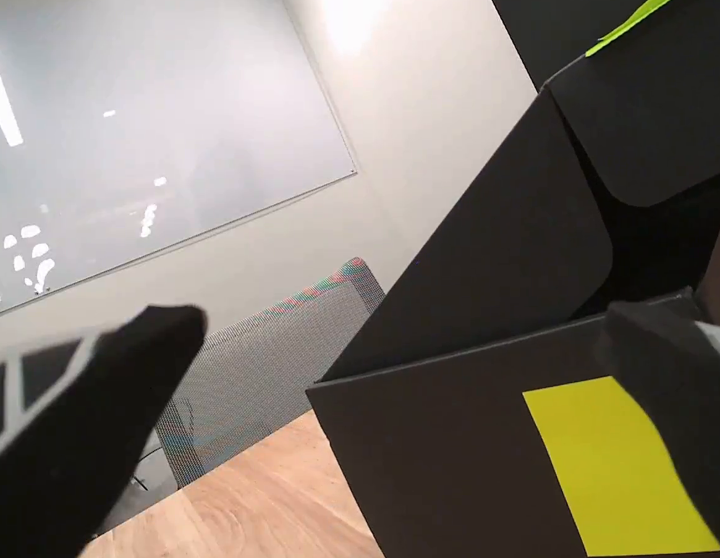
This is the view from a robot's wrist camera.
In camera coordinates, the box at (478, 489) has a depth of 0.27 m.
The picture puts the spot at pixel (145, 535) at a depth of 0.72 m.
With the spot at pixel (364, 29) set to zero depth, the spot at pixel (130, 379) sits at -2.30 m.
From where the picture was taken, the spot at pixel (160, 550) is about 0.66 m away.
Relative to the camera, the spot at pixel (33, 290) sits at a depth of 2.39 m.
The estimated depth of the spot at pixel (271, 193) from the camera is 2.78 m.
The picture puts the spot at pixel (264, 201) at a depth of 2.76 m.
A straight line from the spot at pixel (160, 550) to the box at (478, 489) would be 0.51 m long.
